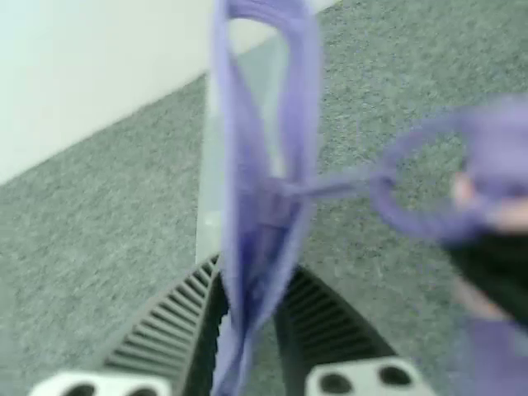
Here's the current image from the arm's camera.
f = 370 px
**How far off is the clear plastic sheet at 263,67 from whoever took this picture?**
~46.0cm

